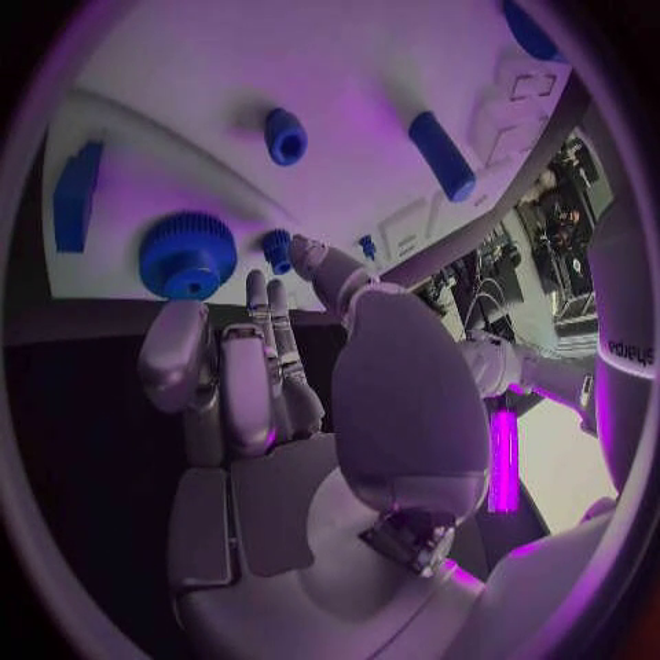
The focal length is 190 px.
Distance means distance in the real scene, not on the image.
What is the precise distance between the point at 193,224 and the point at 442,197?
0.720 feet

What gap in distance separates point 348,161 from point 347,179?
14 mm

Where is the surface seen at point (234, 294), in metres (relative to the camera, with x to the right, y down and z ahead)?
(-0.092, -0.028, 0.174)

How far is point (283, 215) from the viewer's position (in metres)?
0.113

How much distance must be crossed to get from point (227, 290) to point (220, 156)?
121mm

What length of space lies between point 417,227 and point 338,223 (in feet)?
0.385

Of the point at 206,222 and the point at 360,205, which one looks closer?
the point at 206,222

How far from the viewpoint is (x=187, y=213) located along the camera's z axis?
0.243ft

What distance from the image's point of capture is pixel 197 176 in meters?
0.062

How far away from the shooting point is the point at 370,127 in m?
0.067

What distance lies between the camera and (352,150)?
0.078m

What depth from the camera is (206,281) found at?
9.7 centimetres

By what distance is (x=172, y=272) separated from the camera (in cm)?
7.7

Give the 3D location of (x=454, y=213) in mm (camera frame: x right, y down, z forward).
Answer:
(179, -128, 202)

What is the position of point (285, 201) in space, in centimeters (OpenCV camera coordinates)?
(-2.3, -5.8, 9.5)

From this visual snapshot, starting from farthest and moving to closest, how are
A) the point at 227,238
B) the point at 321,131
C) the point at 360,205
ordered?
the point at 360,205
the point at 227,238
the point at 321,131

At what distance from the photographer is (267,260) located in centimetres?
12.7

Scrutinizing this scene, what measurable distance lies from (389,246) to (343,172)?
142 millimetres

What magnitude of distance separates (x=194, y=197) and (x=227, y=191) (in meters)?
0.017

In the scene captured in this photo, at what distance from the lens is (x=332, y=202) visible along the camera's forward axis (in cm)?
11.7

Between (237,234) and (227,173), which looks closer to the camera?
(227,173)

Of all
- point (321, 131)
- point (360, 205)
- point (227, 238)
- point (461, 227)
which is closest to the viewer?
point (321, 131)

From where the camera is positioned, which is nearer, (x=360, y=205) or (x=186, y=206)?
(x=186, y=206)
